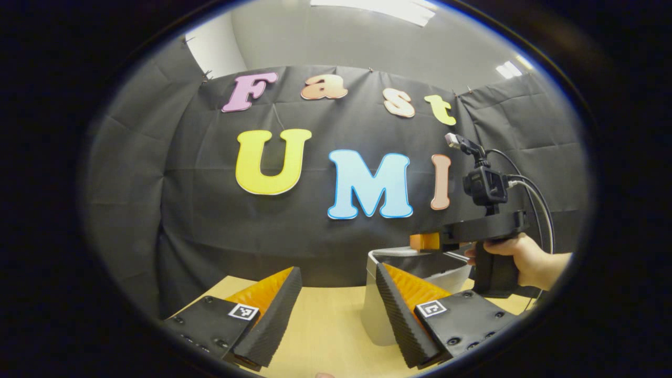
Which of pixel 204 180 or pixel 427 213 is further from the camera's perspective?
pixel 427 213

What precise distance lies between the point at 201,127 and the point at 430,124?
1419mm

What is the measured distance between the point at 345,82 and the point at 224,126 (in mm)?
770

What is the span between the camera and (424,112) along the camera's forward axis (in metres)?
0.865

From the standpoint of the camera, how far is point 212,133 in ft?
2.271

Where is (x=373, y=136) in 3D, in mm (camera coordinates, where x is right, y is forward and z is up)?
(198, 787, 332)

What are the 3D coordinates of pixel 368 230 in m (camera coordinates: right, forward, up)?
(0.155, 0.729, -0.185)

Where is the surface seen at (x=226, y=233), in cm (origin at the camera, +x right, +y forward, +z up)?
(-49.7, 64.4, -20.9)

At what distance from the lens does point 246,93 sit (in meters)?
0.758

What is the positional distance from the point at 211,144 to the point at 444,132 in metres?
1.412

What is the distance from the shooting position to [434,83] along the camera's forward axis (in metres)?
0.942

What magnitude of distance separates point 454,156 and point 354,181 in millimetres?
741

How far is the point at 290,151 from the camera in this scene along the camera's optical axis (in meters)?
0.716

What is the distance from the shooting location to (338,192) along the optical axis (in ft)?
2.374

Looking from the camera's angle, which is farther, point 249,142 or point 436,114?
point 436,114

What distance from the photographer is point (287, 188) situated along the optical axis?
0.706 meters

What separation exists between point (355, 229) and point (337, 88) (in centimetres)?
89.3

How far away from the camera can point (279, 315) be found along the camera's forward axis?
7.4 cm

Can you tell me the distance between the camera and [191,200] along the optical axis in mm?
622

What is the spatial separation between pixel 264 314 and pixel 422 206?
87.6 cm
